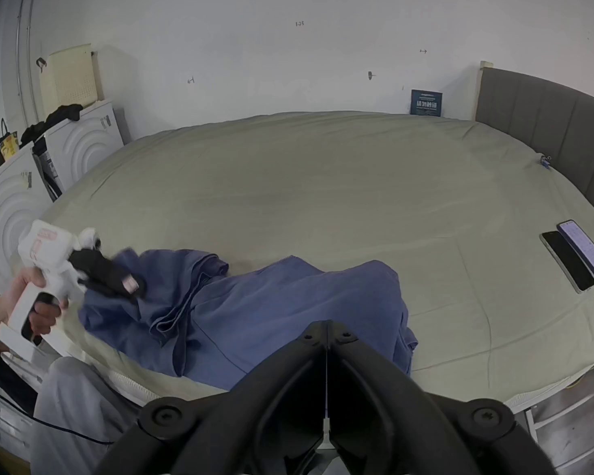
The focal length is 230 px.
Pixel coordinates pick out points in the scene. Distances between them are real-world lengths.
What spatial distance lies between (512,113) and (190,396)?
3.940 feet

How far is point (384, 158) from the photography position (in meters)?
0.51

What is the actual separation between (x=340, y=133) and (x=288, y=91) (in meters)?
0.56

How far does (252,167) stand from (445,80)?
1.07 m

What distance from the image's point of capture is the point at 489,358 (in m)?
0.17

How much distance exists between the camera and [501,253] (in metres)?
0.26

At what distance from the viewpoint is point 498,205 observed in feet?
1.09

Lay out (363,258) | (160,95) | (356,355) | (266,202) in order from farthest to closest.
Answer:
(160,95) > (266,202) > (363,258) > (356,355)

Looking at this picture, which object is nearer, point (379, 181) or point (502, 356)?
point (502, 356)

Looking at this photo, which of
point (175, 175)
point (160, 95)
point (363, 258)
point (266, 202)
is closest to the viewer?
point (363, 258)

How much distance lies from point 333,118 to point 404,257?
0.74 m

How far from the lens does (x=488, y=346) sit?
18.0cm

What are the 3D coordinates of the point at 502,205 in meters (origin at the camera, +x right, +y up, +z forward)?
(0.401, 0.059, 0.328)

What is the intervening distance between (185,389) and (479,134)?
103.2cm

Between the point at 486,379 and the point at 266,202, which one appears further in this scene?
the point at 266,202

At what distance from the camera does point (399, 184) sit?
16.60 inches

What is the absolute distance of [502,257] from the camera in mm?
255

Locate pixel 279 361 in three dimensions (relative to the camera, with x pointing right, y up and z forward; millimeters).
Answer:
(-7, -45, 76)

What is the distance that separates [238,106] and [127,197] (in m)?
0.81

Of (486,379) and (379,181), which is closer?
(486,379)

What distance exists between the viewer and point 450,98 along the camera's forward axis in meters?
0.86

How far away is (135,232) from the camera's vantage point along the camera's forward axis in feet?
1.37

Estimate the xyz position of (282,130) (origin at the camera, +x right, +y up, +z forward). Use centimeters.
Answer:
(-5.8, 37.9, 76.3)
